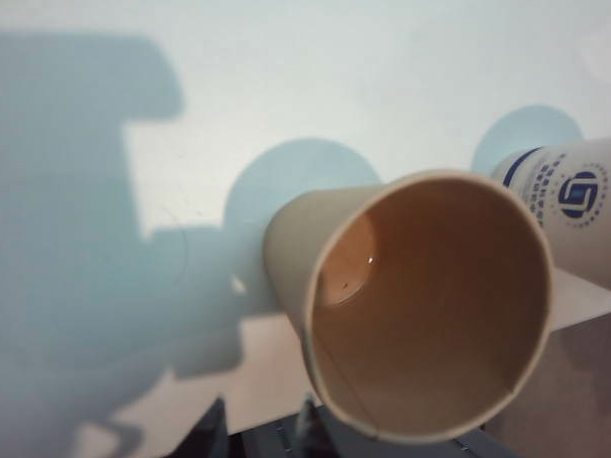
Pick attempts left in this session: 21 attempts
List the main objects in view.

Two paper cups, a white tabletop

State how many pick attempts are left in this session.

There are 21 attempts left in this session.

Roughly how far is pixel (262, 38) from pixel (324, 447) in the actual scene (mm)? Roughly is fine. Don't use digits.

One hundred fifty-seven millimetres

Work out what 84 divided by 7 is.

84 divided by 7 is 12.

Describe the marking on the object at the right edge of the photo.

Blue circular logo with small lettering

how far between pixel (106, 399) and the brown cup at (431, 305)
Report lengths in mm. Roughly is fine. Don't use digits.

One hundred thirty-seven millimetres

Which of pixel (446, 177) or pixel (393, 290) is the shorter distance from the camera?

Pixel (446, 177)

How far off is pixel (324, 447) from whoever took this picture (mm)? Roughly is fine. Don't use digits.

Eighty millimetres

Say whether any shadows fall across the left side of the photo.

Yes, large bluish-grey shadows fall across the left side.

